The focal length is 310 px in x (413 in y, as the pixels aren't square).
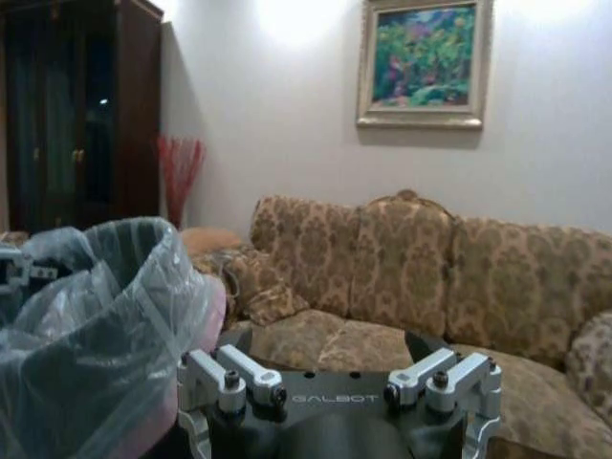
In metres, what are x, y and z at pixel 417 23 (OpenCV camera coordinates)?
(0.710, -1.042, 2.008)

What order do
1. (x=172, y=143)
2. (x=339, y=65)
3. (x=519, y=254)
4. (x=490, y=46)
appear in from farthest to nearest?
(x=172, y=143) → (x=339, y=65) → (x=490, y=46) → (x=519, y=254)

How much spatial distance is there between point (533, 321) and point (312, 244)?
1.233 m

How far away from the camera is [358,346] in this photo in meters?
1.470

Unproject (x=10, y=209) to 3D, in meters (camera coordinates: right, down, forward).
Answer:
(-3.006, -0.203, 3.119)

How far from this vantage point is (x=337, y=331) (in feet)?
5.599

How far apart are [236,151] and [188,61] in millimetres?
790

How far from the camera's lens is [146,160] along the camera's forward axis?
9.028ft

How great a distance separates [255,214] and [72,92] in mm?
1927

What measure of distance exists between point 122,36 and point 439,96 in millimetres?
2419

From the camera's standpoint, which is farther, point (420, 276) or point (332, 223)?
point (332, 223)

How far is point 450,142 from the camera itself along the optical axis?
1.997m

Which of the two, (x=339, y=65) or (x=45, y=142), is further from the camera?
(x=45, y=142)

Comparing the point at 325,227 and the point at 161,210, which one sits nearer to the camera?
the point at 325,227

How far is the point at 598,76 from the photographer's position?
170.6 centimetres

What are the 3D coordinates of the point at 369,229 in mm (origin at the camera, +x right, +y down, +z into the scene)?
(377, -35, 1920)

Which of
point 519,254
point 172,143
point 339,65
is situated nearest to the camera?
point 519,254

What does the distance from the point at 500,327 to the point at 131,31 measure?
120.34 inches

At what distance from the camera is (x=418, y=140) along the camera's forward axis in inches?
81.46

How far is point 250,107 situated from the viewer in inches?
99.33

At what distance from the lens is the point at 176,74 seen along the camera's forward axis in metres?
2.789

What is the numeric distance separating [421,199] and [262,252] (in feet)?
3.484

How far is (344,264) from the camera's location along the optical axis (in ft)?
6.399
